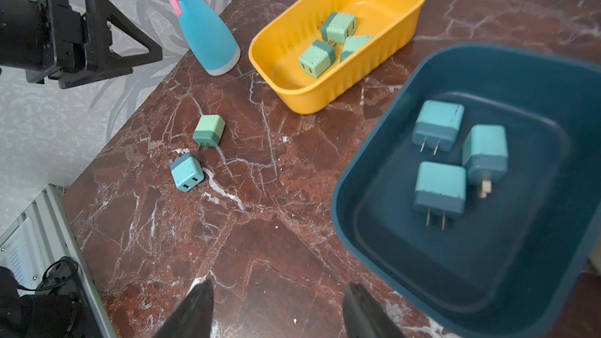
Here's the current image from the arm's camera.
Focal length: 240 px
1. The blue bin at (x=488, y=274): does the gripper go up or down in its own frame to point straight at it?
Down.
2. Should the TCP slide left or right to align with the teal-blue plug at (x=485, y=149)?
Right.
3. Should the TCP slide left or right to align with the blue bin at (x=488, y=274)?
Right.
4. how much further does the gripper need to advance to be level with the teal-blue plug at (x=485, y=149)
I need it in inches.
6in.
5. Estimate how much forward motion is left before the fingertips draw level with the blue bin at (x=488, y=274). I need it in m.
0.09m.
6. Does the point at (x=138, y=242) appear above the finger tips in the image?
Yes.
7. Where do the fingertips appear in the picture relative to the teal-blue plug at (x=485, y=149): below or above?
Below.
